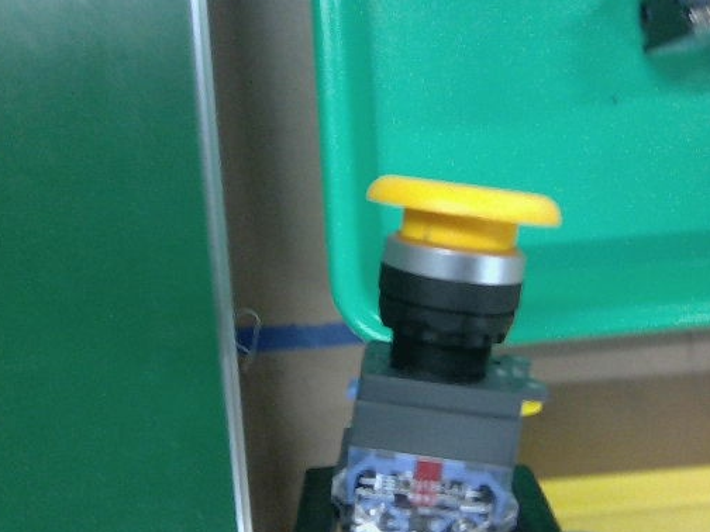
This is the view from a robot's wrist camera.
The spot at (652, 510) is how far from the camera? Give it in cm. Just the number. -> 26.5
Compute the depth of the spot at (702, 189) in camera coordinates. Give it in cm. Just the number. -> 25.2
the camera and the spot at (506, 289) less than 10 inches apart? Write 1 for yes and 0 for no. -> 1
